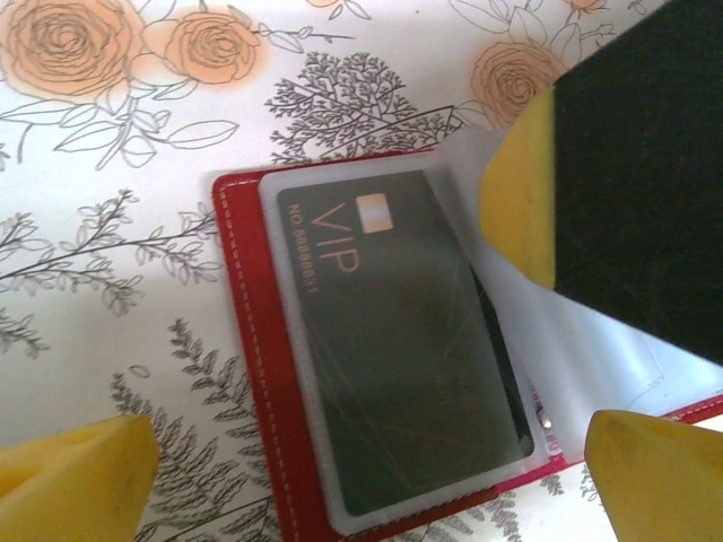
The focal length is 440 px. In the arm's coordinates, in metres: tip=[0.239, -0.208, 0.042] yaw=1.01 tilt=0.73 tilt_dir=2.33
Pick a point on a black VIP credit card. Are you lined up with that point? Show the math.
Black VIP credit card: at (423, 403)
Spot straight below the gripper: (357, 425)
Offset right in the picture ≈ 0.017 m
Offset up in the picture ≈ 0.005 m
Picture right, in the arm's axes = (cos(yaw), sin(yaw)) = (cos(1.01), sin(1.01)) = (0.532, 0.847)
Picture up, in the arm's axes = (-sin(yaw), cos(yaw)) = (-0.847, 0.532)
Move = offset right × picture right + offset up × picture up = 0.017 × (0.532, 0.847) + 0.005 × (-0.847, 0.532) = (0.005, 0.017) m
Target = tip + move = (0.239, -0.208) + (0.005, 0.017) = (0.244, -0.191) m
Length of the move = √(0.005² + 0.017²) = 0.018 m
Lined up (within 0.02 m)? 0.018 < 0.02, so yes
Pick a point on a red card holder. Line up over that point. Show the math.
Red card holder: at (237, 200)
Spot straight below the gripper: (357, 425)
Offset right in the picture ≈ -0.033 m
Offset up in the picture ≈ 0.060 m
Picture right, in the arm's axes = (cos(yaw), sin(yaw)) = (cos(1.01), sin(1.01)) = (0.532, 0.847)
Picture up, in the arm's axes = (-sin(yaw), cos(yaw)) = (-0.847, 0.532)
Move = offset right × picture right + offset up × picture up = -0.033 × (0.532, 0.847) + 0.060 × (-0.847, 0.532) = (-0.068, 0.004) m
Target = tip + move = (0.239, -0.208) + (-0.068, 0.004) = (0.171, -0.204) m
Length of the move = √((-0.068)² + 0.004²) = 0.068 m
Lined up already (within 0.02 m)? 0.068 ≥ 0.02, so no
